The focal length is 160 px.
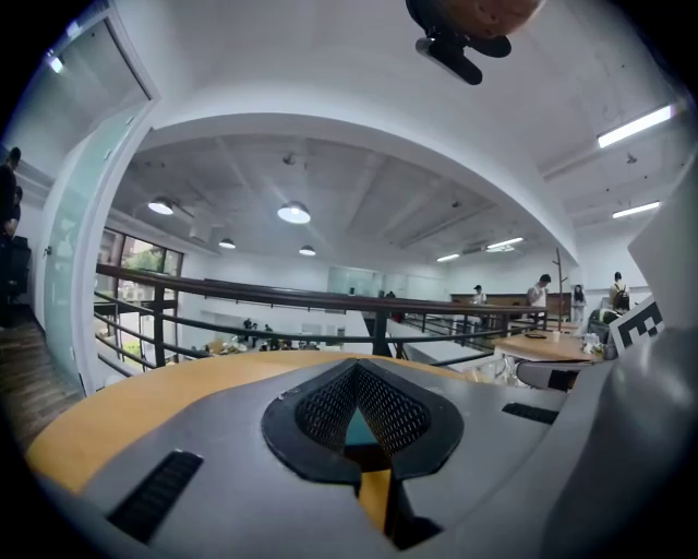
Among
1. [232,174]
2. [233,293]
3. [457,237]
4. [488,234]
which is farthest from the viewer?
[457,237]

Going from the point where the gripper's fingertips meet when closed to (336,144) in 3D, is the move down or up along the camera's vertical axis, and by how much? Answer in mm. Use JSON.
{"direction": "up", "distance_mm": 2343}

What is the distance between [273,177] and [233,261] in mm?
3738

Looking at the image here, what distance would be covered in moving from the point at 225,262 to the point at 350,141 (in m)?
6.301

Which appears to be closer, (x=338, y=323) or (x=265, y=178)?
(x=265, y=178)

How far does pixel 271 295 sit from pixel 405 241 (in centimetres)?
603.6

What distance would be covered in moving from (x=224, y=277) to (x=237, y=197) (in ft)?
10.048

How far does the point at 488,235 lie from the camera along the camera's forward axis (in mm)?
4424

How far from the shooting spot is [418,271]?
6621mm

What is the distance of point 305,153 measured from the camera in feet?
8.369

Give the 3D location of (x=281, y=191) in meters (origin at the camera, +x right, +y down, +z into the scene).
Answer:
(-1.787, -2.180, 3.685)

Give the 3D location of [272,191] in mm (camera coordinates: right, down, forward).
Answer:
(-2039, -2185, 3638)

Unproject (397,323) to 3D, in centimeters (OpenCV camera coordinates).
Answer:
(143.0, 146.7, 512.9)

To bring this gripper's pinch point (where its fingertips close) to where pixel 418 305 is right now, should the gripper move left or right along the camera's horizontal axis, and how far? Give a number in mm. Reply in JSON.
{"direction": "right", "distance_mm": 372}

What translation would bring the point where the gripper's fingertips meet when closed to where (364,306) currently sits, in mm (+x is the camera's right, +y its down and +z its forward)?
(53, 94, 747)

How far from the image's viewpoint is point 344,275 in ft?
20.130

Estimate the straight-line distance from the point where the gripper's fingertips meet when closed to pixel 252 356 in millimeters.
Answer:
580

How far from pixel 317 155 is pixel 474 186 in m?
2.664

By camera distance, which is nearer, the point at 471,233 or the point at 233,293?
the point at 233,293

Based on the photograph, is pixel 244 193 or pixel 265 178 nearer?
pixel 265 178

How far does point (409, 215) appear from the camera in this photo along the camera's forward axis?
14.513ft

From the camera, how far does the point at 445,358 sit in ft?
9.539

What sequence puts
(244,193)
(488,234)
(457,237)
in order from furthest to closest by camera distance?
(457,237), (488,234), (244,193)

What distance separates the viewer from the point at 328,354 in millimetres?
669

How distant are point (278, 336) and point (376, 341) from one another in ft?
1.696

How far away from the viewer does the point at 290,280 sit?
5686mm

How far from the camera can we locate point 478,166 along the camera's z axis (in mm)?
1134
